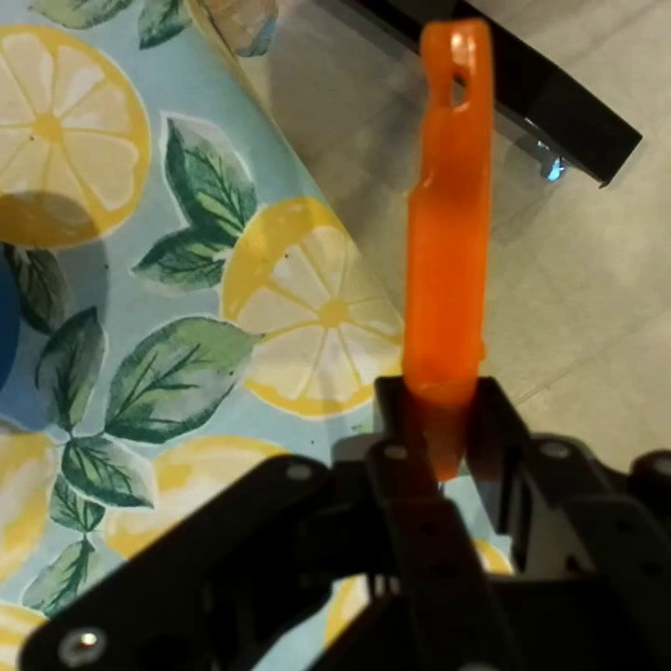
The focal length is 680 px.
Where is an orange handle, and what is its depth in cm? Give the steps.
Location: (451, 194)
Endpoints: (408, 247), (485, 250)
Apparent span = sqrt((485 - 408)^2 + (250 - 247)^2) = 77 px
Actual span: about 1.7 cm
Depth = focal length * actual span / apparent span = 680 * 1.7 / 77 = 15.0 cm
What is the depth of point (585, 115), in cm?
82.8
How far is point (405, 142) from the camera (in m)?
0.969
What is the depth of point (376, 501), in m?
0.110
